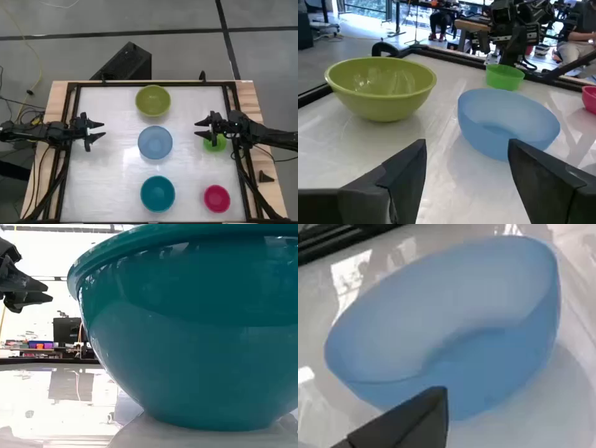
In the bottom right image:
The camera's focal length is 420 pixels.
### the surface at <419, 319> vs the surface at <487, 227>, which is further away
The surface at <487, 227>.

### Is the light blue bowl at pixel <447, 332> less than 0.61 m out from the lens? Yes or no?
Yes.

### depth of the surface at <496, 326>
0.344 m.

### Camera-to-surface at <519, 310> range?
0.326 m.

